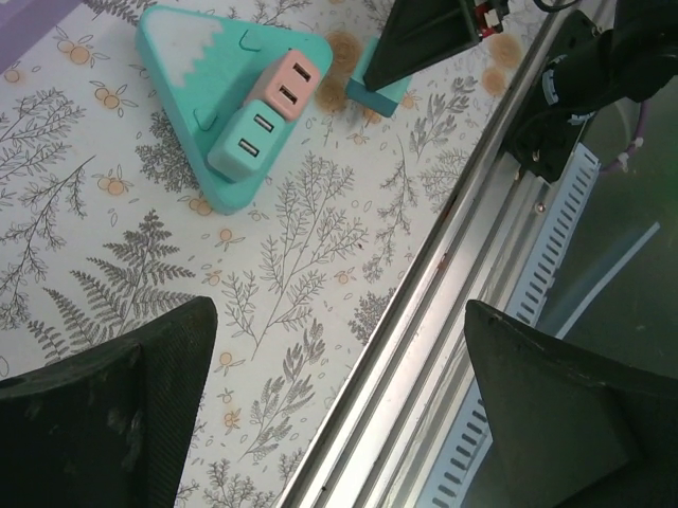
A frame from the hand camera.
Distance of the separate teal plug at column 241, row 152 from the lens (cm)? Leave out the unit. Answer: 23.4
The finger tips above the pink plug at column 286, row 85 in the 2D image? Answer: no
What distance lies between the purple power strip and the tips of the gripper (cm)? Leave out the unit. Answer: 27.8
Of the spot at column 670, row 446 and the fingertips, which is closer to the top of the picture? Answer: the fingertips
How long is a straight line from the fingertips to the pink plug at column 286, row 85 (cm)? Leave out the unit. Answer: 15.8
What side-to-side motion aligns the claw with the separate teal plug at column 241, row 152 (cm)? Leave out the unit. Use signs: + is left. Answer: 5.6
